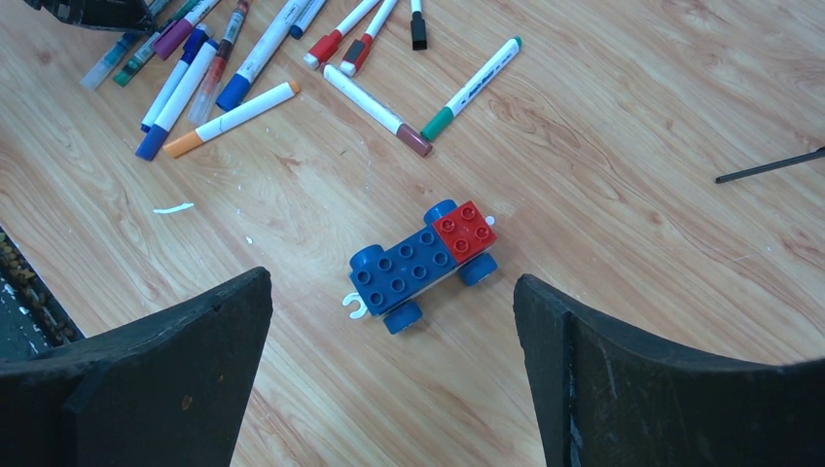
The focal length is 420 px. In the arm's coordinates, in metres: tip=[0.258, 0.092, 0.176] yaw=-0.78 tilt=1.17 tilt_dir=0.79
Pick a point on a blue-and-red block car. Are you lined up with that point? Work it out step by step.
Blue-and-red block car: at (422, 261)
Where the gripper would land if lowered straight down: (402, 317)
Offset right in the image ≈ 0.014 m
Offset up in the image ≈ 0.034 m
Image right, in the arm's axes = (cos(yaw), sin(yaw)) = (cos(-0.78), sin(-0.78)) = (0.711, -0.703)
Image up, in the arm's axes = (-sin(yaw), cos(yaw)) = (0.703, 0.711)
Move = offset right * image right + offset up * image up = 0.014 * (0.711, -0.703) + 0.034 * (0.703, 0.711) = (0.034, 0.014) m
Target = tip + move = (0.258, 0.092) + (0.034, 0.014) = (0.292, 0.106) m
Length of the move = sqrt(0.034^2 + 0.014^2) = 0.037 m
Lined up (within 0.02 m)? 0.037 >= 0.02, so no
